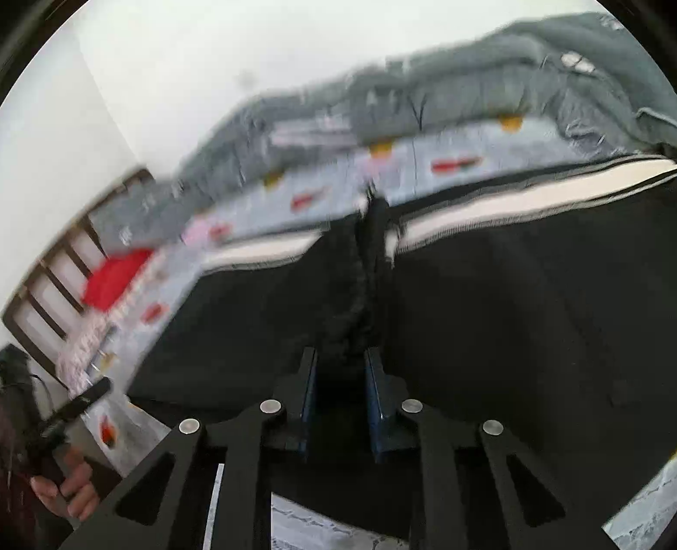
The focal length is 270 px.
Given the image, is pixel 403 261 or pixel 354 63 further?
pixel 354 63

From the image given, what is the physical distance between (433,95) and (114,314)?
35.05 inches

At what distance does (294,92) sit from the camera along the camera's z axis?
51.5cm

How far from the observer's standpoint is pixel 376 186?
38.1 centimetres

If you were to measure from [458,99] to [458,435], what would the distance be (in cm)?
47.4

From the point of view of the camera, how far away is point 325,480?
0.102 metres

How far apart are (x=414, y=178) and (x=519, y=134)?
213 millimetres

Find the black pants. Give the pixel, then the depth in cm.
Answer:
[510, 296], 13.7 cm

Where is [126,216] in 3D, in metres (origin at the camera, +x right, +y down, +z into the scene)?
(-0.756, -0.218, 0.714)

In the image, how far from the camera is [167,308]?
36.9 centimetres

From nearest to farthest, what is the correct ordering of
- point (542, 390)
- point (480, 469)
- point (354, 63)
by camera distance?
point (480, 469) < point (542, 390) < point (354, 63)

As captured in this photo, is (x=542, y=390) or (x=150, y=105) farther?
(x=150, y=105)

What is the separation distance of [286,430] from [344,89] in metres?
0.541

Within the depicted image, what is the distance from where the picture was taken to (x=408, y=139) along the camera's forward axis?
0.433 meters

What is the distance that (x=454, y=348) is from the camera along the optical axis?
0.444ft

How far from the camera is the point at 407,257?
194 millimetres

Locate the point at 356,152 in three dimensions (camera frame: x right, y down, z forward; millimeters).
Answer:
(33, -236, 475)

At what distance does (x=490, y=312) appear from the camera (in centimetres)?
13.8
